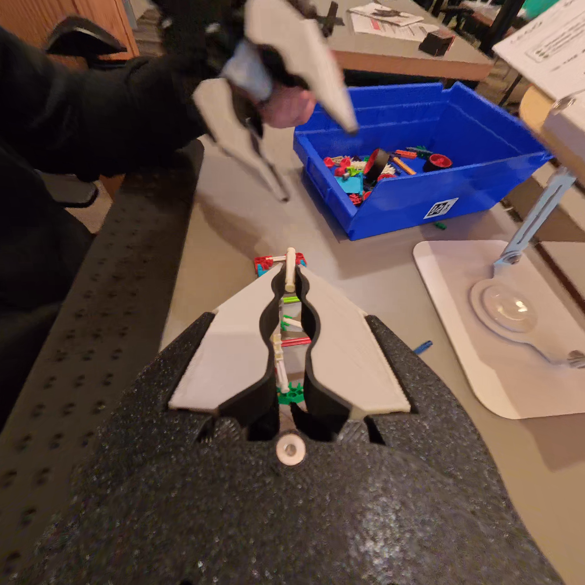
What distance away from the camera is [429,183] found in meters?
0.28

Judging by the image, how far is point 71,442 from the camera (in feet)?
0.61

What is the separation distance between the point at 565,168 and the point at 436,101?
0.30 m

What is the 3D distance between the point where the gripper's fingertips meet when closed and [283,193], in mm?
56

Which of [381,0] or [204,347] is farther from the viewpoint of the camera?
[381,0]

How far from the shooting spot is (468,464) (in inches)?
2.08

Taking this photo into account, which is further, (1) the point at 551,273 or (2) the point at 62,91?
(1) the point at 551,273

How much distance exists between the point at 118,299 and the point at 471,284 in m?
0.41

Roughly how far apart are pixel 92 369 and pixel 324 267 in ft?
0.84

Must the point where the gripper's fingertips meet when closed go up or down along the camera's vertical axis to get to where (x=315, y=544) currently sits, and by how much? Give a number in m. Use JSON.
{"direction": "down", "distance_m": 0.056}

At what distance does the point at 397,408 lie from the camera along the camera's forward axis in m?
0.06

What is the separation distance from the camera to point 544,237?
379 millimetres

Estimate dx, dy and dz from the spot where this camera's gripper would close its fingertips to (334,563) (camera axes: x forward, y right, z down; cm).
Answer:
(-11.5, 0.6, 5.7)

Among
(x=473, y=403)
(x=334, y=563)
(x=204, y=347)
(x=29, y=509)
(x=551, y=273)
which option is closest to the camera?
(x=334, y=563)

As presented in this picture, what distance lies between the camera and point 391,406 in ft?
0.21

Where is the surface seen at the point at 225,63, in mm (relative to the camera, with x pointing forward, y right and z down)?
(170, -47, -159)

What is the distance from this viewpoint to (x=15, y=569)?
149 mm

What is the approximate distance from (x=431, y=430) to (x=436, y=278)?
30.4 cm

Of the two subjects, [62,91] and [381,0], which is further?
[381,0]

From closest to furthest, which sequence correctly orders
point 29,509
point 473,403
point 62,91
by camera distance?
point 29,509, point 473,403, point 62,91

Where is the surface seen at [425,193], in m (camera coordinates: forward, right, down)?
(0.297, 0.161, -0.120)

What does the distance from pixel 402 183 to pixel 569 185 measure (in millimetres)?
147

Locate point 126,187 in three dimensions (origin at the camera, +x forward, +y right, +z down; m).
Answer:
(0.336, -0.227, -0.143)

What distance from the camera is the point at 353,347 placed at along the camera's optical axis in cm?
8.1

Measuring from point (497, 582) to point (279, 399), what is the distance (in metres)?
0.18

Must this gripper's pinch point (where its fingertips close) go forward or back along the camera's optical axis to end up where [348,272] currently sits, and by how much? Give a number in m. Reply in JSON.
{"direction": "forward", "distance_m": 0.163}

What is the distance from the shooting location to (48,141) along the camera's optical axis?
0.30 metres
